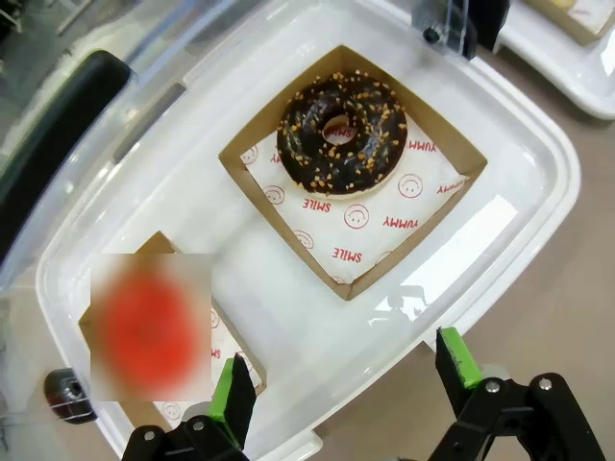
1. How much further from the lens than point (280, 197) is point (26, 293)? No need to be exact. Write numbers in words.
eight centimetres
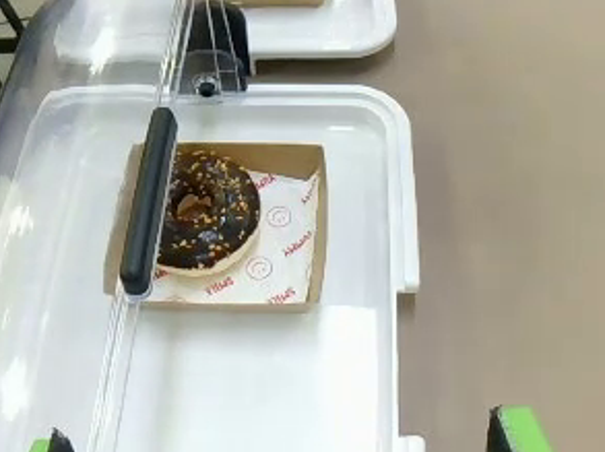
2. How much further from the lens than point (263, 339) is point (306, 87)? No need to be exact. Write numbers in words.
ten centimetres
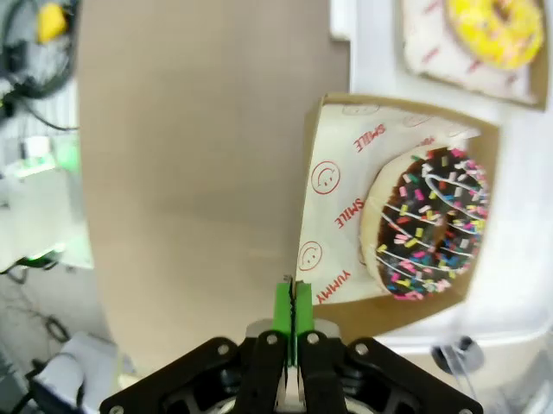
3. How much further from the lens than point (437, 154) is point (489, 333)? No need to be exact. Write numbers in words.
thirteen centimetres
